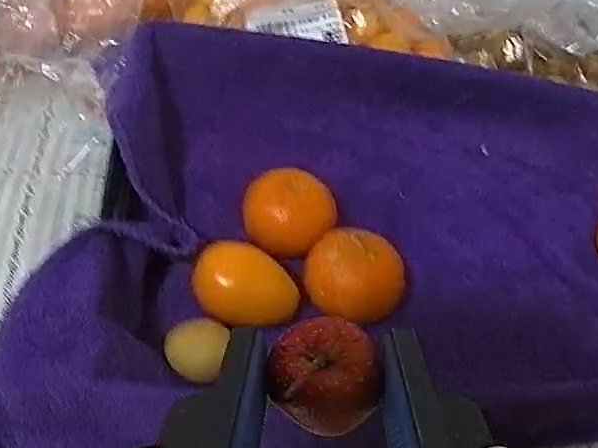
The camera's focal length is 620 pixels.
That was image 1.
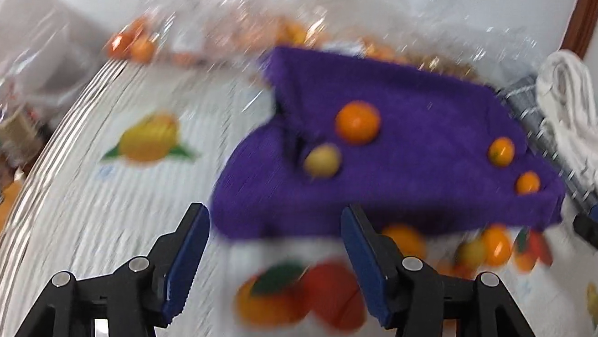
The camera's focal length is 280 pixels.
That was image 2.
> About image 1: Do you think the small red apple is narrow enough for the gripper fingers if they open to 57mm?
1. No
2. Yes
2. Yes
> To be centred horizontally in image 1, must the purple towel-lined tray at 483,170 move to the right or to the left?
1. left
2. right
1. left
